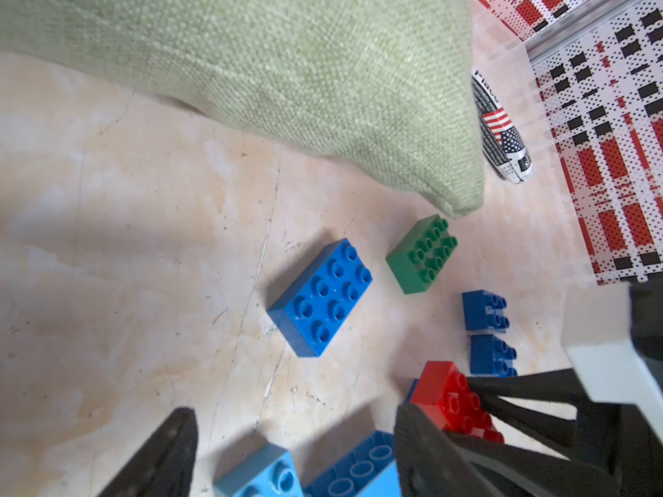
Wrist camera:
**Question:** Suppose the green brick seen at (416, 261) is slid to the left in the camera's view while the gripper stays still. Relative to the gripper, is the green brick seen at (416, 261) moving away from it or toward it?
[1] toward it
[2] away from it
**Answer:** 1

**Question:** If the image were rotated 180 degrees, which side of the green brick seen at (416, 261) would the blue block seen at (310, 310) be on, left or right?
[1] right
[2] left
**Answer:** 1

